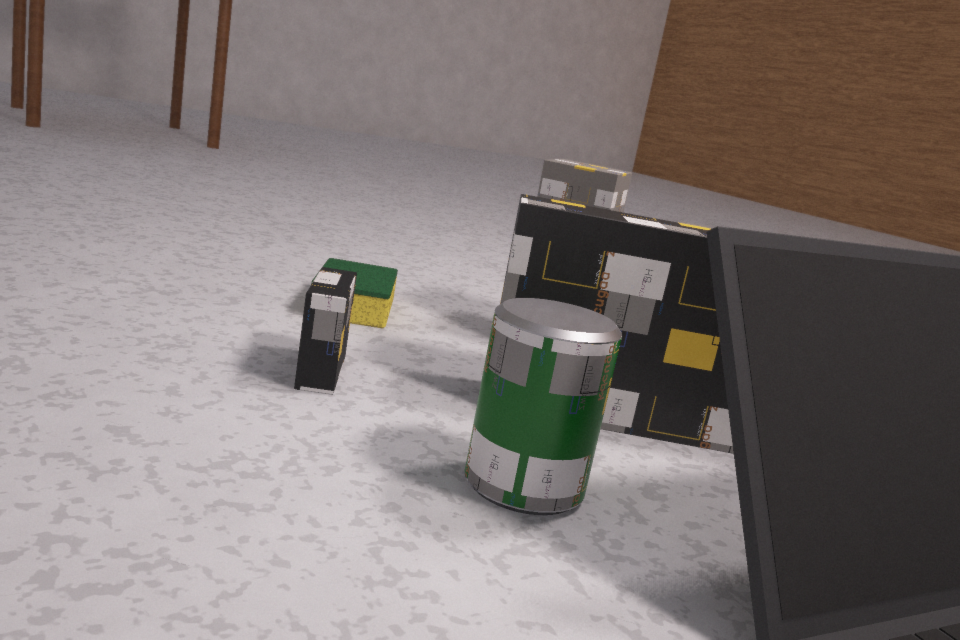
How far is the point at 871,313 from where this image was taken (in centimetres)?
43.5

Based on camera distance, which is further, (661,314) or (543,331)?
(661,314)

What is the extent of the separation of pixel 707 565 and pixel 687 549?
1.6cm

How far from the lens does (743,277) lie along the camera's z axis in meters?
0.396

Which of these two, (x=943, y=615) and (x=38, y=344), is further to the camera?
(x=38, y=344)

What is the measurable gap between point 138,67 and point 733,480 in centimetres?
294.0

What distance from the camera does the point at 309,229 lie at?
1165 mm

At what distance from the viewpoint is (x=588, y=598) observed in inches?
15.32

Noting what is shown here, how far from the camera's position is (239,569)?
14.27 inches

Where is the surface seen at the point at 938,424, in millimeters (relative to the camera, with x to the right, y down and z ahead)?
(251, 57, 443)

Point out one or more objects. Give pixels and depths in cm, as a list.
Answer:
- can (541, 405): 43.8 cm

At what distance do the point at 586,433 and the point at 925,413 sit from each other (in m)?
0.183

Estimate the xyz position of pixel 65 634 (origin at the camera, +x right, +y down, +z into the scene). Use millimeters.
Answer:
(-156, 118, 305)

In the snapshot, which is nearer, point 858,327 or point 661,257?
point 858,327

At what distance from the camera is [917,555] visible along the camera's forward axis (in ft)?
1.356

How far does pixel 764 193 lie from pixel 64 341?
139.46 inches

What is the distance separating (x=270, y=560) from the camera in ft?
1.224

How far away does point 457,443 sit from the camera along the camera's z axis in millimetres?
536
